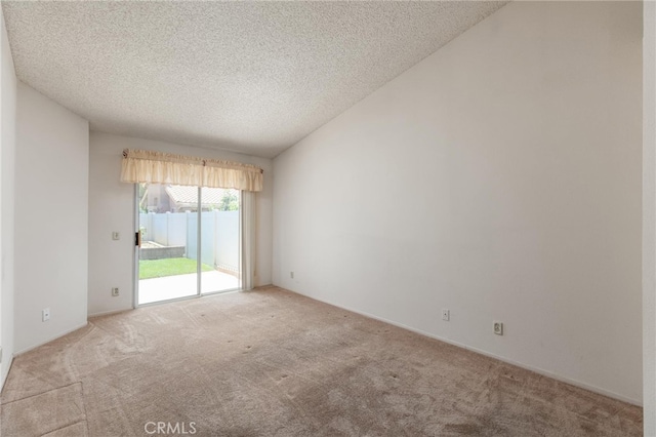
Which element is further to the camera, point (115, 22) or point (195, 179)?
point (195, 179)

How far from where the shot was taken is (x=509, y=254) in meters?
2.55

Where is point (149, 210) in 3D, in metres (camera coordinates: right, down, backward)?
(-2.65, -0.11, -4.22)

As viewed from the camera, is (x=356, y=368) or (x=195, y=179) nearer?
(x=356, y=368)

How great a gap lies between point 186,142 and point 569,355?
17.0 feet

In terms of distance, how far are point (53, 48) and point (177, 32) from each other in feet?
3.28

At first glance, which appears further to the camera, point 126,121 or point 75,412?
point 126,121

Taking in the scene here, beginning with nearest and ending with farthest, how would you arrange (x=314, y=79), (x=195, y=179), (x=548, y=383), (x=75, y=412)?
(x=75, y=412) → (x=548, y=383) → (x=314, y=79) → (x=195, y=179)

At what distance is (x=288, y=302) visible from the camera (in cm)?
443

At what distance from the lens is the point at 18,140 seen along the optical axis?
264 centimetres

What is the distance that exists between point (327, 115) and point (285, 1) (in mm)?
1991

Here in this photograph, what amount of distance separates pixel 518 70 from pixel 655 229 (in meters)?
2.27

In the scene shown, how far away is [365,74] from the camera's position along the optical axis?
332 centimetres

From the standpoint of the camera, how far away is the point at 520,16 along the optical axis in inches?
98.6

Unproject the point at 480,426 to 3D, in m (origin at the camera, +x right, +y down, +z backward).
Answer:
(0.94, 1.28, -1.76)

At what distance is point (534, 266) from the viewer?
2.42m

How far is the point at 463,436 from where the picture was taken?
168cm

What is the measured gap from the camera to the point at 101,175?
3807mm

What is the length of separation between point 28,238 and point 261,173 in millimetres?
3200

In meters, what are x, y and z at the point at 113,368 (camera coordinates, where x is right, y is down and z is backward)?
(-1.82, 1.27, -2.41)

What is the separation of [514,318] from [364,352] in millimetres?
1379

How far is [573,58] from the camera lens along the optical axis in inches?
87.8

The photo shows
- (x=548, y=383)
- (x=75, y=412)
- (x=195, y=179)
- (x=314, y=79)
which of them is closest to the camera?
(x=75, y=412)
